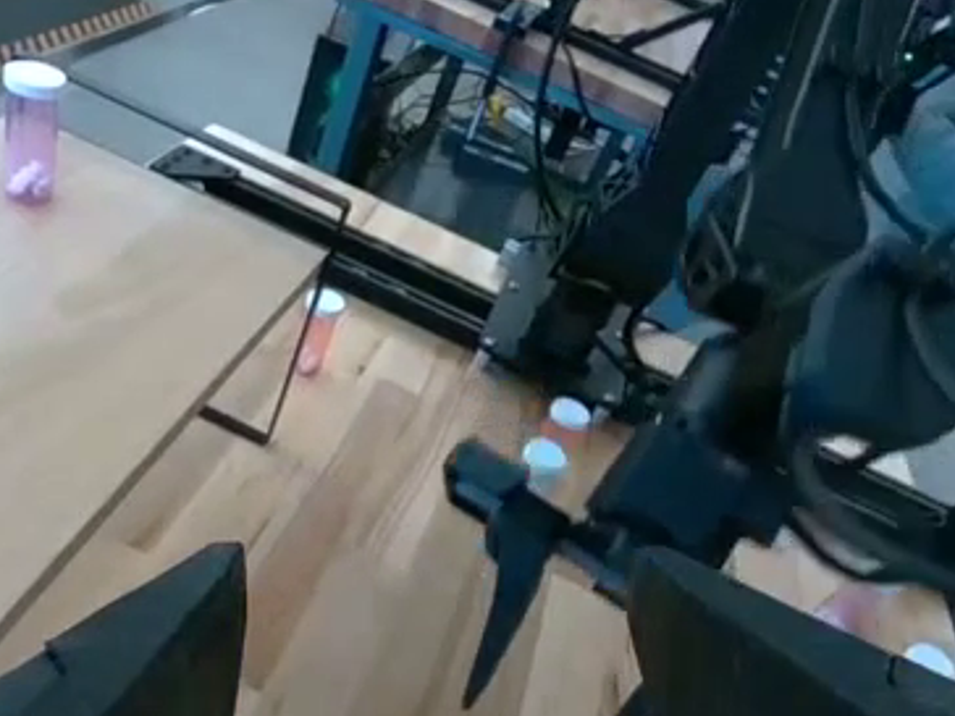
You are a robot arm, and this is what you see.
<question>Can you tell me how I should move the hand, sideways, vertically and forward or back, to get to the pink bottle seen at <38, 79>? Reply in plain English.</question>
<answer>16.8 centimeters left, 7.9 centimeters up and 32.4 centimeters forward to reach the pink bottle seen at <38, 79>.</answer>
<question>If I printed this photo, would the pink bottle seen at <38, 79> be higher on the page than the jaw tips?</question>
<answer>Yes.</answer>
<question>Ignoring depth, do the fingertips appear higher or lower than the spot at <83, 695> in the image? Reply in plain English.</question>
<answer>In the image, the fingertips appear higher than the spot at <83, 695>.</answer>
